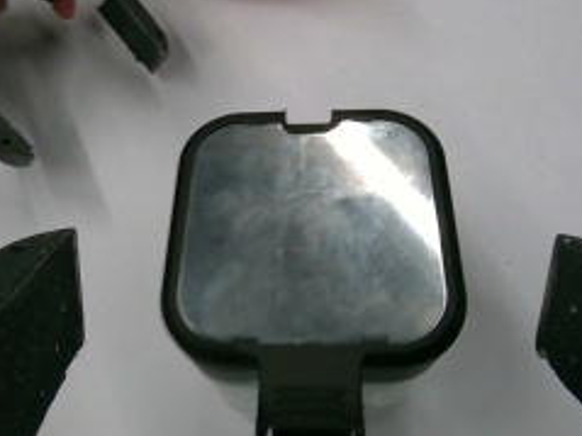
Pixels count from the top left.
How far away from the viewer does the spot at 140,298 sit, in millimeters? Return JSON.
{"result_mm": 223}

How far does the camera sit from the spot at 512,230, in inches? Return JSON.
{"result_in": 9.2}

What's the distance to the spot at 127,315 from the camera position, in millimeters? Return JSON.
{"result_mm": 220}

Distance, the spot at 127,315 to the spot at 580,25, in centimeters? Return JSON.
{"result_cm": 27.3}

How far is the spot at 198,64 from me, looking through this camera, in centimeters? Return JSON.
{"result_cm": 28.6}

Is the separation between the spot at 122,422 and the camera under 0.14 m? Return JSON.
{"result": false}

